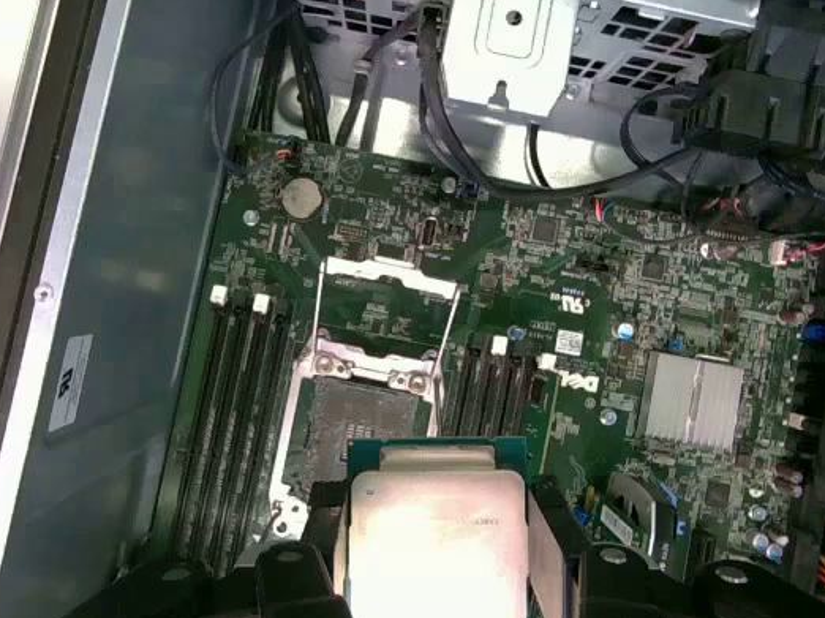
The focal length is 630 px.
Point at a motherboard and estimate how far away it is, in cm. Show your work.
Pixel: (384, 299)
Opposite edges: (191, 342), (790, 459)
Size in pixels = √((790 - 191)² + (459 - 342)²) = 610 px
True size ≈ 30.5 cm
Depth = focal length · true size / size in pixels = 630 · 30.5 / 610 = 31.5 cm
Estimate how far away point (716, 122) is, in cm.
24.7
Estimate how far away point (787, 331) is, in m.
0.317
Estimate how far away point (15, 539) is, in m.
0.182
